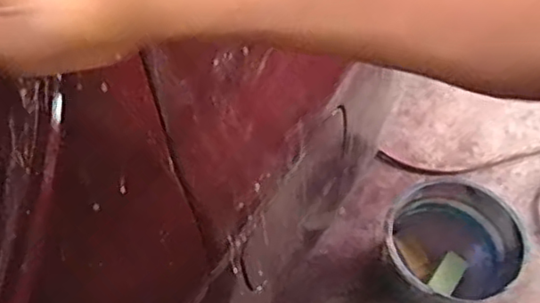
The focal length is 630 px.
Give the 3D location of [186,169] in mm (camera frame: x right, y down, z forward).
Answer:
(-63, 14, 467)

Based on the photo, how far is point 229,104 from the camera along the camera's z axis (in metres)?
0.483

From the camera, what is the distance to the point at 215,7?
0.292 metres

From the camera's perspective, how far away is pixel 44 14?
26.8 centimetres

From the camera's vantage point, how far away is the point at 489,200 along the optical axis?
1.351 metres

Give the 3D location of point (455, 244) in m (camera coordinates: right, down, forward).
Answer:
(0.376, 0.199, 1.397)

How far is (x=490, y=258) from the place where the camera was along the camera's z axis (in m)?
1.376

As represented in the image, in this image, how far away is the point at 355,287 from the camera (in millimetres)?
1455

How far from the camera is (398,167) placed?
5.329 feet

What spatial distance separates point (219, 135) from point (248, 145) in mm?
33

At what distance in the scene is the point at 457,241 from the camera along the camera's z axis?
1.398 m

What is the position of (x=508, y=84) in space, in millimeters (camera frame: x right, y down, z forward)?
(109, -31, 327)

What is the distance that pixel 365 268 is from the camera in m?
1.475
